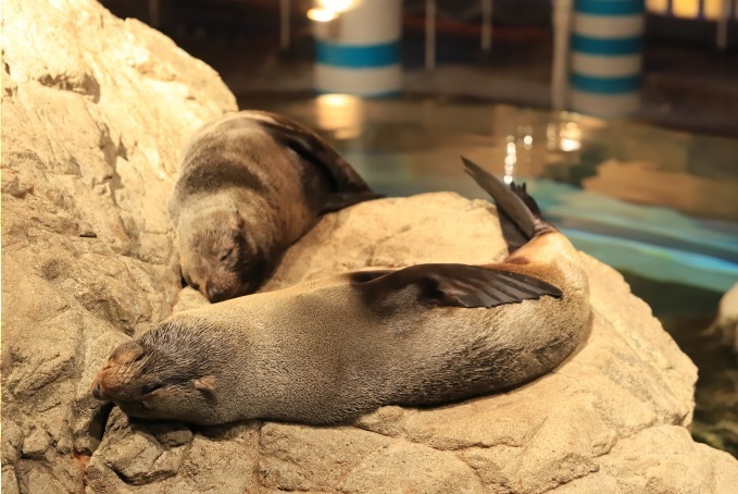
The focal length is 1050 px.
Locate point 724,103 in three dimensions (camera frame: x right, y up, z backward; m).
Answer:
(2.47, 0.99, -7.27)

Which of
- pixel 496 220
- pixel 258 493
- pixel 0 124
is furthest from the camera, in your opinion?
pixel 496 220

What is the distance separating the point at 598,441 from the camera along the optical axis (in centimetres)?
381

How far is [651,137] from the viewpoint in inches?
287

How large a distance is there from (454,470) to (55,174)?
2.15 meters

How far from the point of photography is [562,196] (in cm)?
682

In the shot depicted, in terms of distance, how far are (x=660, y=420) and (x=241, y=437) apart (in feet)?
5.46

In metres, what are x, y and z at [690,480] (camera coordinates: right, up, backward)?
(1.17, -0.85, -3.83)

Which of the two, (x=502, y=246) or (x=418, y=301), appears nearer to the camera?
(x=418, y=301)

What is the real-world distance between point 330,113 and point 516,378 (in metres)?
3.88

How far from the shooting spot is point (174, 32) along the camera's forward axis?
740 centimetres

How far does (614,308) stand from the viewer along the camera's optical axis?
4.98 metres

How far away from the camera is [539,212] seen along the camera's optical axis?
5.14 m

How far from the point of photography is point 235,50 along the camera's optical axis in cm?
753

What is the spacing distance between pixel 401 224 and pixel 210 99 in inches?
64.3

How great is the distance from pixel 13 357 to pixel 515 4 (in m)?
4.96

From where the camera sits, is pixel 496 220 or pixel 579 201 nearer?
pixel 496 220

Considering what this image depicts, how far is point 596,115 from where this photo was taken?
7.48m

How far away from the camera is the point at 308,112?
7.39 metres

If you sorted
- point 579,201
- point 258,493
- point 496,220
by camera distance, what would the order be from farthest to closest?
point 579,201 → point 496,220 → point 258,493

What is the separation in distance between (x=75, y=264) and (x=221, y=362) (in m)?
0.83

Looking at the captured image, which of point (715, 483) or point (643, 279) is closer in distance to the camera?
point (715, 483)

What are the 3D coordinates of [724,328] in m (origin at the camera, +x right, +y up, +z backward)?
(1.94, -0.44, -5.71)
